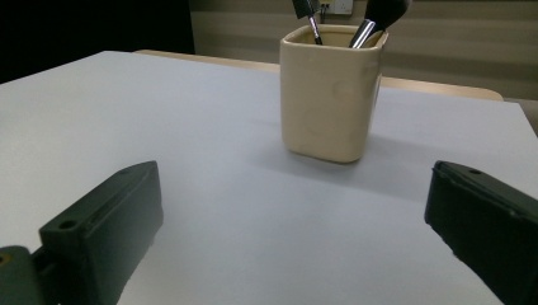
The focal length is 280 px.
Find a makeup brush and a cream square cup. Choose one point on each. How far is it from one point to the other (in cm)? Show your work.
Makeup brush: at (382, 14), depth ≈ 22.9 cm
Cream square cup: at (329, 73), depth ≈ 21.4 cm
Offset in the image plane ≈ 7.2 cm
Depth offset = 22.9 - 21.4 = 1.5 cm
Straight-line distance = √(offset in the image plane² + depth offset²) = √(7.2² + 1.5²) = 7.4 cm
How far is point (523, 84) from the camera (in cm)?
124.3
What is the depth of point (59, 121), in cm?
36.5
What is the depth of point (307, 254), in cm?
18.6
